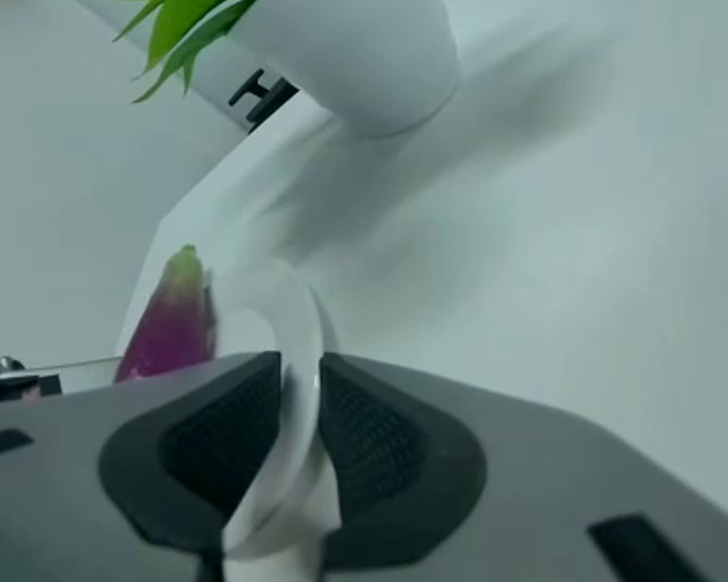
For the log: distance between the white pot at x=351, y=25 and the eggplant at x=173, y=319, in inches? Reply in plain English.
The actual distance between the white pot at x=351, y=25 and the eggplant at x=173, y=319 is close to 6.7 in.
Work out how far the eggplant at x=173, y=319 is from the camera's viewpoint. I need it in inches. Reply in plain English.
The camera sees the eggplant at x=173, y=319 at a depth of 5.5 in.
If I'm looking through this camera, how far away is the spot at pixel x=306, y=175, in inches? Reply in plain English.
Measured from the camera, the spot at pixel x=306, y=175 is 7.2 in away.
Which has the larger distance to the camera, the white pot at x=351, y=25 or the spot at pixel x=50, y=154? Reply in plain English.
Between the white pot at x=351, y=25 and the spot at pixel x=50, y=154, the more distant from the lens is the spot at pixel x=50, y=154.
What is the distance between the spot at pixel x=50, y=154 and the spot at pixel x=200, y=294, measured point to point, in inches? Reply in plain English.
Taking depth into account, the spot at pixel x=50, y=154 and the spot at pixel x=200, y=294 are 60.8 in apart.
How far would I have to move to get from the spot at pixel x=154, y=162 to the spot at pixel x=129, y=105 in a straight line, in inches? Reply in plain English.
As the crow flies, the spot at pixel x=154, y=162 to the spot at pixel x=129, y=105 is 16.0 in.
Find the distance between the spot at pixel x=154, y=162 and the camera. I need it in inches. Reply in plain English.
The distance from the camera to the spot at pixel x=154, y=162 comes out to 48.2 in.
